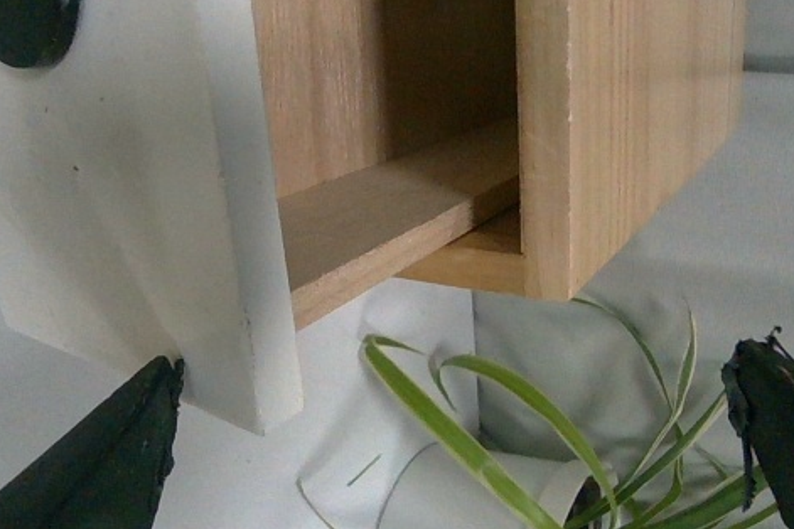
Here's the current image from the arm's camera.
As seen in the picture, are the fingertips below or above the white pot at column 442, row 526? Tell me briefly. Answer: In the picture, the fingertips are above the white pot at column 442, row 526.
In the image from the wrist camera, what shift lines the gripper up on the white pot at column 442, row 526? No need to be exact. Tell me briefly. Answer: 37 millimeters right and 330 millimeters down, then it's aligned.
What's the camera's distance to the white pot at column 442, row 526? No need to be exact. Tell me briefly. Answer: 441 millimeters or so.
